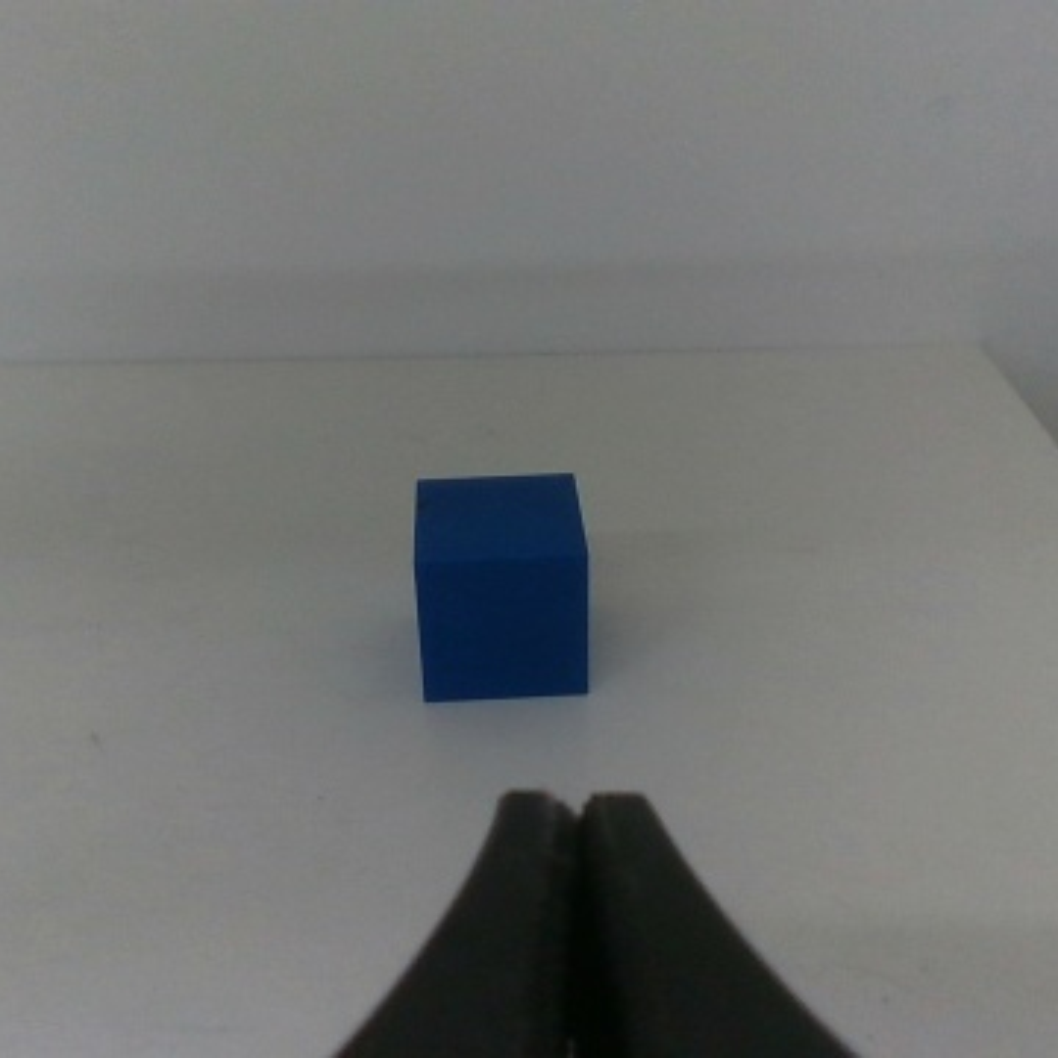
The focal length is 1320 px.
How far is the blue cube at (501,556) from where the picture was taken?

~37.8 centimetres

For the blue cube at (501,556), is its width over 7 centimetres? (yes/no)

no

